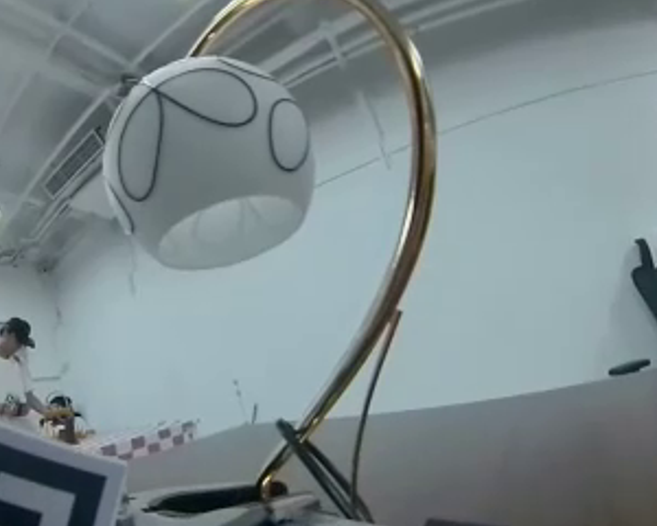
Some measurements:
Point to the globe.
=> (209, 163)
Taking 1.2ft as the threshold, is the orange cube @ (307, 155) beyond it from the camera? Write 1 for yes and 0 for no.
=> Can't see any orange cube
